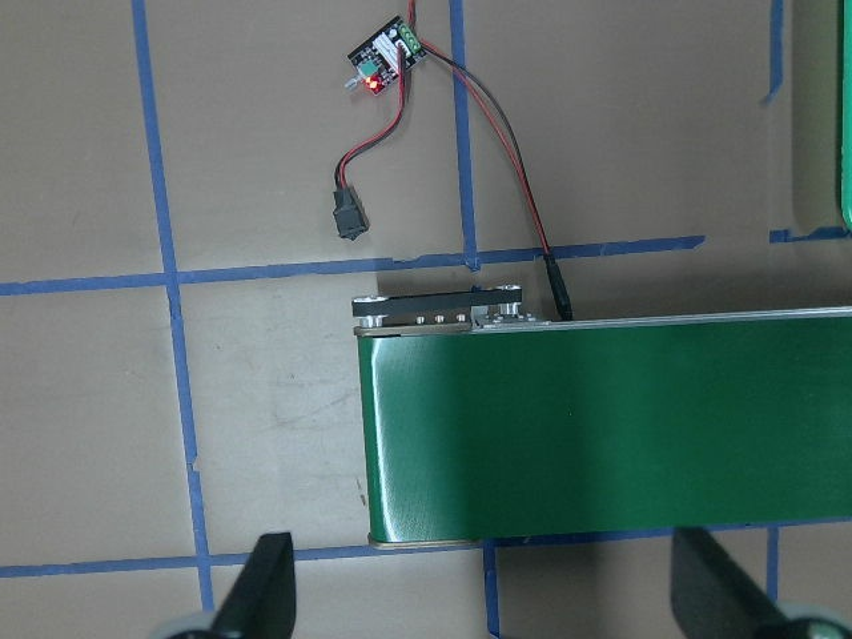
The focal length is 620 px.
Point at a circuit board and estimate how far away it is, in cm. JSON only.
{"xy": [374, 60], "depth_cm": 46.7}
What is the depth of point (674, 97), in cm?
47.6
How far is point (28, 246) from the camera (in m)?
0.487
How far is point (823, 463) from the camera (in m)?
0.439
